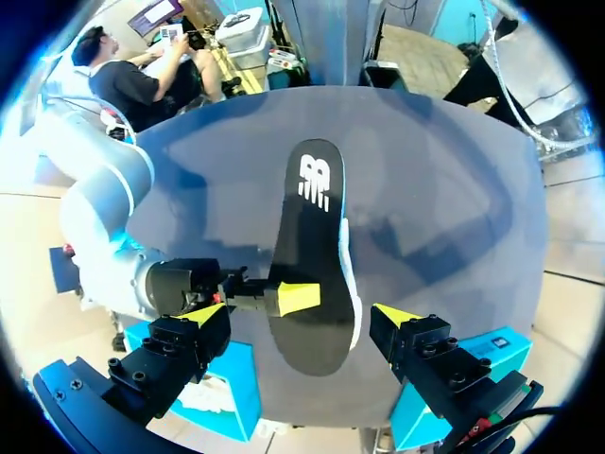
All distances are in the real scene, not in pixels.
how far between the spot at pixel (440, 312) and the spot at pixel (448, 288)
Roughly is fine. Straight line: 6 cm.
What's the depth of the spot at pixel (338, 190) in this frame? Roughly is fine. Looks like 18 cm.
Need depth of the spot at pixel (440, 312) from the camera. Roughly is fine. Roughly 36 cm.
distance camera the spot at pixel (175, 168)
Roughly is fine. 46 cm.
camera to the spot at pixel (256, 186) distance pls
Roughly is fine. Somewhere near 42 cm.
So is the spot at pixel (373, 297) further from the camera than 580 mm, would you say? No.
